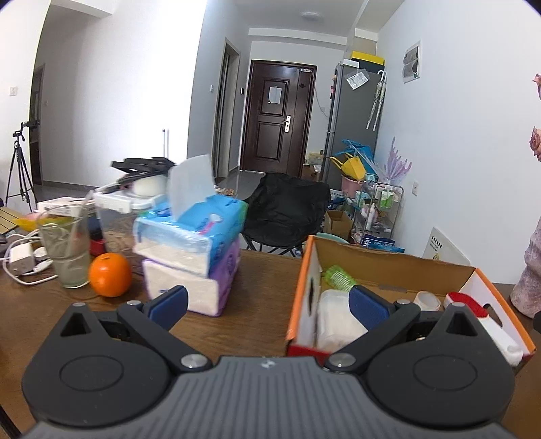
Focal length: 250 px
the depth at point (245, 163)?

460.4 cm

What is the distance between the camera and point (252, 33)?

344.6 cm

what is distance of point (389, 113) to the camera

218.5 cm

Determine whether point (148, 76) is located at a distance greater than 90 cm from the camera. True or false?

true

